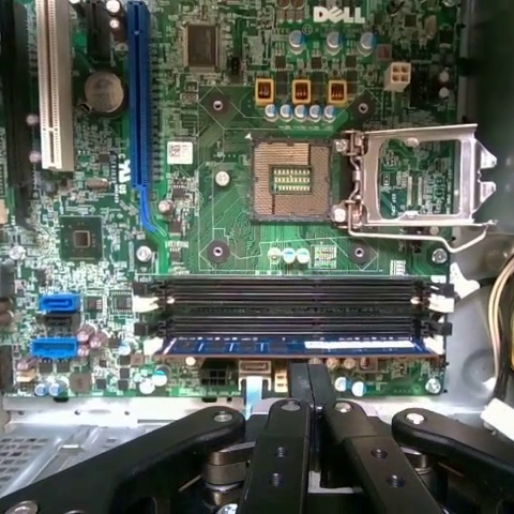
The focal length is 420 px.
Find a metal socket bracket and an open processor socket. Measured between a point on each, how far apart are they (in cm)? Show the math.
Metal socket bracket: pixel (417, 176), depth: about 22.2 cm
Open processor socket: pixel (290, 176), depth: about 21.9 cm
Gap across the image: about 6.7 cm
Depth gap = 22.2 - 21.9 = 0.3 cm
Total distance = sqrt(gap across the image^2 + depth gap^2) = sqrt(6.7^2 + 0.3^2) = 6.7 cm
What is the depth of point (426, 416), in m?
0.113
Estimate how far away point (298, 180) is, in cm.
22.0
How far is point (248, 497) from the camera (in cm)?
7.4
